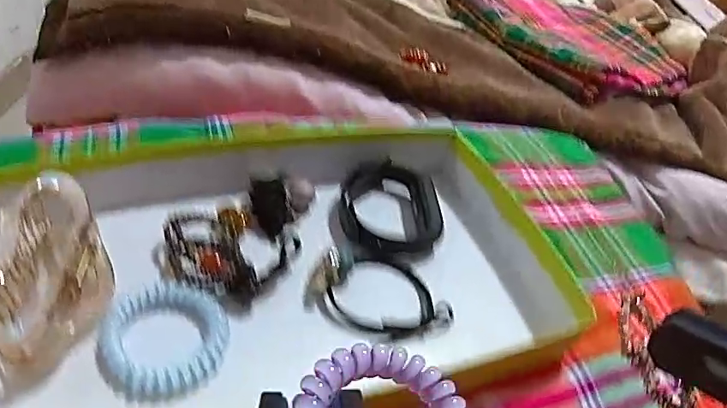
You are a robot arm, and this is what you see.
Q: What gripper opening do I need for the black wristband @ 374,174?
A: About 54 millimeters
Q: How far back from the lens is the plaid cloth @ 593,55?
A: About 573 millimeters
Q: From where this photo was taken, how far away is the black wristband @ 374,174?
A: About 291 millimeters
